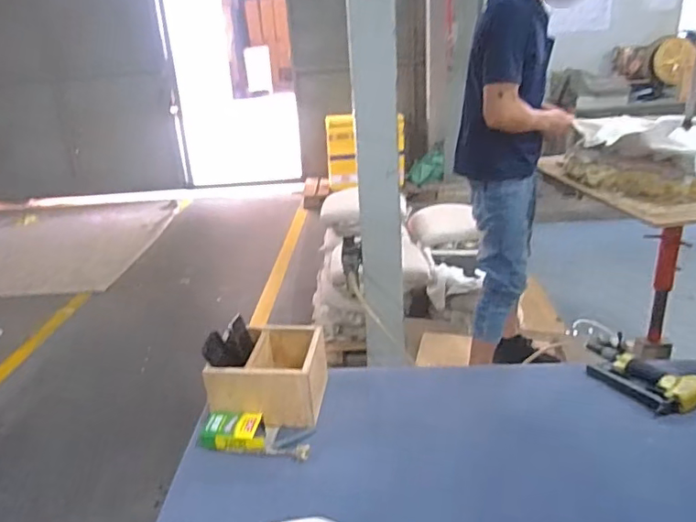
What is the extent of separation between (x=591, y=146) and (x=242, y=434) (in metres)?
1.307

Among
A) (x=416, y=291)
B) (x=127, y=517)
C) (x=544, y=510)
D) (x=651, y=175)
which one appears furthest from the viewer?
(x=416, y=291)

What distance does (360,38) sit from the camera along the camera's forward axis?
152.2 cm

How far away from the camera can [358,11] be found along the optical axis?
149.1cm

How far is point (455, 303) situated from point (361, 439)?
5.207 feet

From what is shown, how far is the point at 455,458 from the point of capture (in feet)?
3.284

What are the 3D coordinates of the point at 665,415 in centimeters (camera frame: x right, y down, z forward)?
(61.0, 29.8, 109.4)

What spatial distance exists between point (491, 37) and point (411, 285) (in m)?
1.462

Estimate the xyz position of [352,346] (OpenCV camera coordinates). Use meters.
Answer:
(0.018, 0.420, 2.666)

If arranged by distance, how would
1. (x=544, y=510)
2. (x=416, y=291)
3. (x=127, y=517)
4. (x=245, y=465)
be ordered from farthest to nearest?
(x=416, y=291)
(x=127, y=517)
(x=245, y=465)
(x=544, y=510)

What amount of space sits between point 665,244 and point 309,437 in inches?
54.84

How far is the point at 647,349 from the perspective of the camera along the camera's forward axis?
1.895m

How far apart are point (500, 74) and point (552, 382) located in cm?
85.4

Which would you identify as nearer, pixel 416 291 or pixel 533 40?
pixel 533 40

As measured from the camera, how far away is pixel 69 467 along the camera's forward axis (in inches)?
77.05

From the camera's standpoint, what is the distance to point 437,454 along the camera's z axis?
100.9 cm

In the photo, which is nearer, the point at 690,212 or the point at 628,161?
the point at 690,212

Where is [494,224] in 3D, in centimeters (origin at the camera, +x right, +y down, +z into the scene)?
(46.5, -11.5, 176.4)

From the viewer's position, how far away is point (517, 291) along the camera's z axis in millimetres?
1747

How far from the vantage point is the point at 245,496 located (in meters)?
0.925

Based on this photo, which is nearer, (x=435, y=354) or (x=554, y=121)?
(x=554, y=121)

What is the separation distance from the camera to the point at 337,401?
1158 millimetres

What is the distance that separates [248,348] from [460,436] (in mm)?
475
